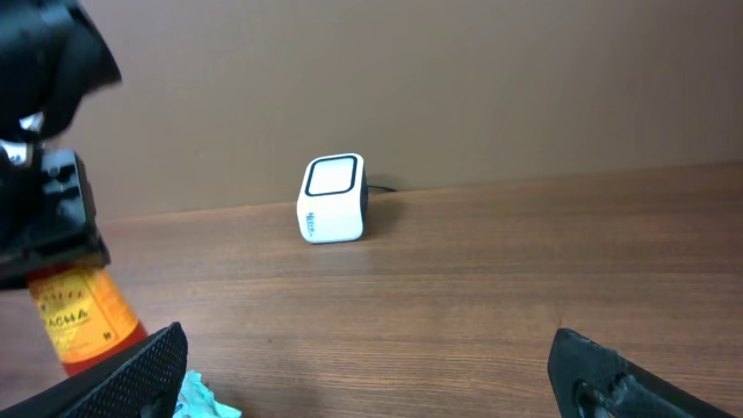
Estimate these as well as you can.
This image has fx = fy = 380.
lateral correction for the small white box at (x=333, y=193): left
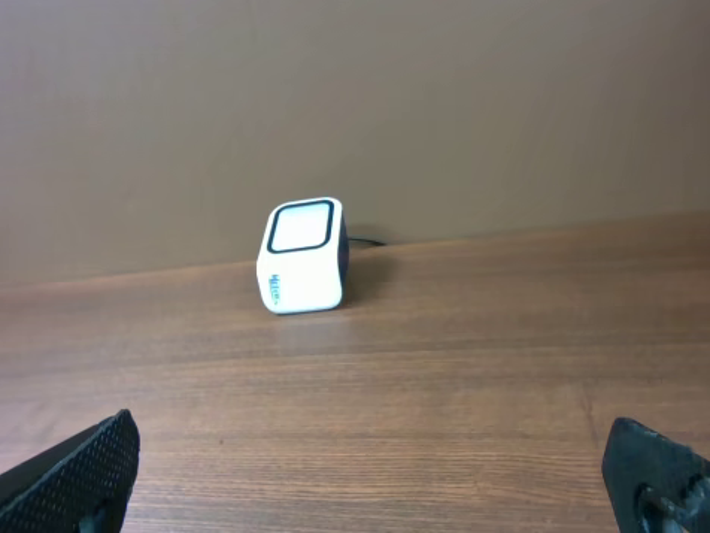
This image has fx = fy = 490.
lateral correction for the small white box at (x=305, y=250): left
